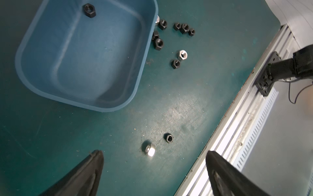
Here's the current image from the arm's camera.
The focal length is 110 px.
Where does the shiny silver nut at pixel (148, 148) sit laterally compared with the fingertips? No need to be exact.
Left 13 mm.

Fingertips: closer than 77 mm to the lone black nut at pixel (168, 137)?
No.

Does the single black hexagonal nut at pixel (89, 10) lie on the left-hand or right-hand side of the gripper?
Left.

Depth estimate for the shiny silver nut at pixel (148, 148), please. No need to be exact.
242 mm.

Approach-axis distance from fingertips to the single black hexagonal nut at pixel (89, 10), please. No need to be exact.
219 mm.

